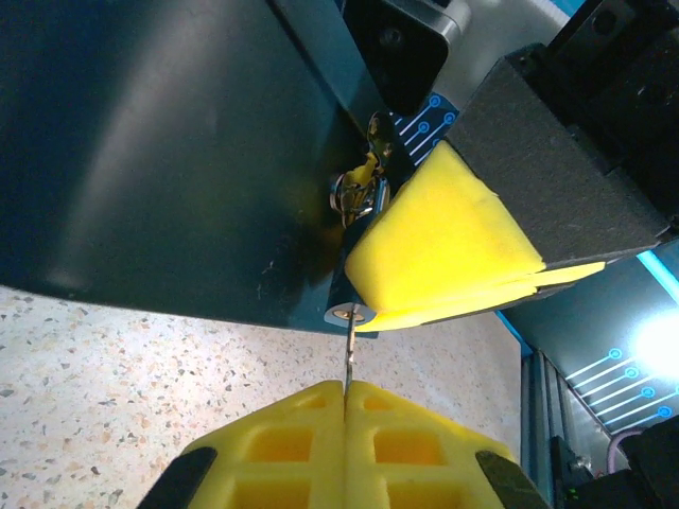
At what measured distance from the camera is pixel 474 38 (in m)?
0.15

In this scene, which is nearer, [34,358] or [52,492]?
[52,492]

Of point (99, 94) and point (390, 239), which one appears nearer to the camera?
point (99, 94)

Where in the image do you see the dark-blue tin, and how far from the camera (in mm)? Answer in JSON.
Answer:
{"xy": [159, 159], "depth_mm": 64}

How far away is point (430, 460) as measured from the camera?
0.233 feet

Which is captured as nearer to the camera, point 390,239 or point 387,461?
point 387,461

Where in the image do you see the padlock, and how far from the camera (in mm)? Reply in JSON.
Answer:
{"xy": [344, 313], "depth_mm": 109}

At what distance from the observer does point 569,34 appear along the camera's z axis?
0.12m

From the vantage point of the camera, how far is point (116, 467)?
0.16 m

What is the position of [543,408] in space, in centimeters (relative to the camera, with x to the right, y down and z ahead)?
(26.2, 19.9, 52.5)

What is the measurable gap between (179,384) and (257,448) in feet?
0.47

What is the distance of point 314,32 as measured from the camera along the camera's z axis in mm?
80

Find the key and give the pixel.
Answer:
[349,355]

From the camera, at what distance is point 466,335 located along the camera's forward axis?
49.3 cm

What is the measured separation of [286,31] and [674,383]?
0.77m

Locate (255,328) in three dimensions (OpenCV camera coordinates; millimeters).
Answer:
(-52, 46, 255)

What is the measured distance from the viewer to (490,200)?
0.09 m

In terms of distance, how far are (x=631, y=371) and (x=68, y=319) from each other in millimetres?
739

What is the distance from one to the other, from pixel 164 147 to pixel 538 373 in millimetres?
665

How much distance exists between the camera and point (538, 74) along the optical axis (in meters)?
0.12
